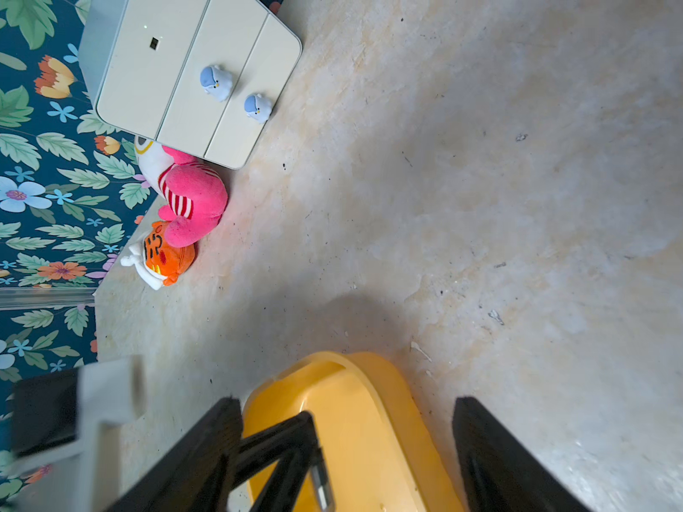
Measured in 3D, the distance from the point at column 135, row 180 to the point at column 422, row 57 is 60 cm.
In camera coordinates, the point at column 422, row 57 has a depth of 26 cm.
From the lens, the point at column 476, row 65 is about 23 cm away.
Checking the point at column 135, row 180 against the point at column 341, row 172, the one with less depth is the point at column 341, row 172.
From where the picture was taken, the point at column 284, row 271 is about 34 cm away.
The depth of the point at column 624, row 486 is 17 cm.
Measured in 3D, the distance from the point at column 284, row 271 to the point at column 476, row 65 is 26 cm.
